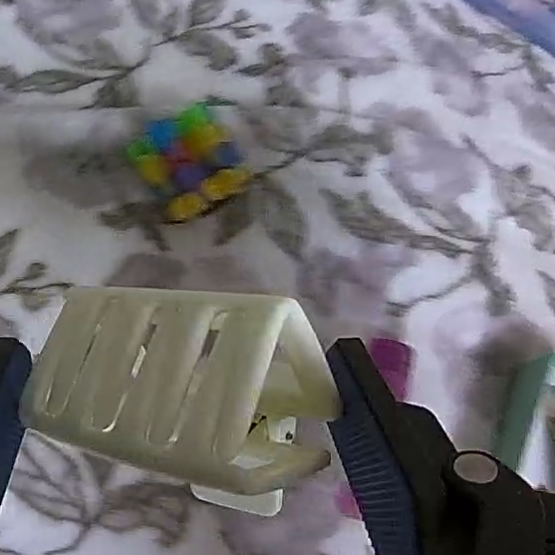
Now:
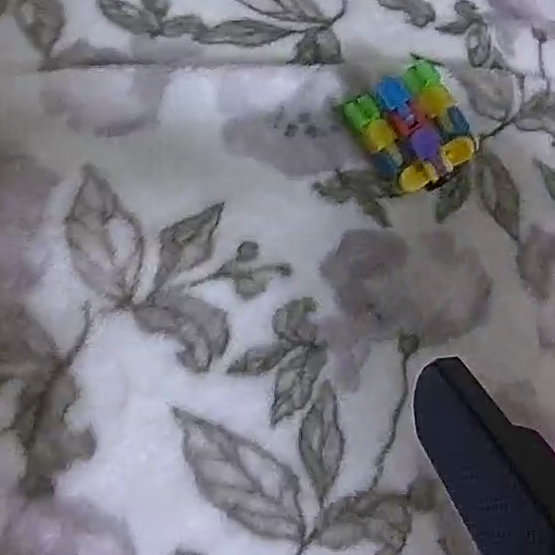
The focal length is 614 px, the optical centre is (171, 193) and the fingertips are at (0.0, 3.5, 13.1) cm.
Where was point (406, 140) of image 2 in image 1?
[175, 174]
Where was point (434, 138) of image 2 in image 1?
[199, 171]
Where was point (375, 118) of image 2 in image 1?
[150, 154]
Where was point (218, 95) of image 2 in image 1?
[21, 137]
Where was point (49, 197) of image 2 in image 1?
out of view
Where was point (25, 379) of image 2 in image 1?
out of view
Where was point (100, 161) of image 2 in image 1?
out of view
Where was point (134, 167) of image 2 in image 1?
out of view
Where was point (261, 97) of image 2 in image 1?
[57, 138]
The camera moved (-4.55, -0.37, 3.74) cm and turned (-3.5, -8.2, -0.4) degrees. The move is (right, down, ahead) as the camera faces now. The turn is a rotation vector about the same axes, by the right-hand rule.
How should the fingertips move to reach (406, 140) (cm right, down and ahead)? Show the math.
Same point in image 1: (175, 174)
Lens distortion: too large to triangulate
Depth by eye ≈ 20.0 cm
Right of the camera ≈ 8.1 cm
Down from the camera ≈ -1.8 cm
From the fingertips = (right, down, depth) - fingertips = (8.1, -1.8, 20.0) - (0.0, 3.5, 13.1) = (8.1, -5.3, 6.9) cm
Between the fingers? no
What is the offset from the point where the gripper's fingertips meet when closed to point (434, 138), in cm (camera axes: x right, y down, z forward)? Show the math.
Same point in image 1: (199, 171)
Lens distortion: too large to triangulate
Depth by eye ≈ 19.7 cm
Right of the camera ≈ 9.1 cm
Down from the camera ≈ -1.9 cm
From the fingertips = (right, down, depth) - fingertips = (9.1, -1.9, 19.7) - (0.0, 3.5, 13.1) = (9.1, -5.4, 6.6) cm
Between the fingers? no
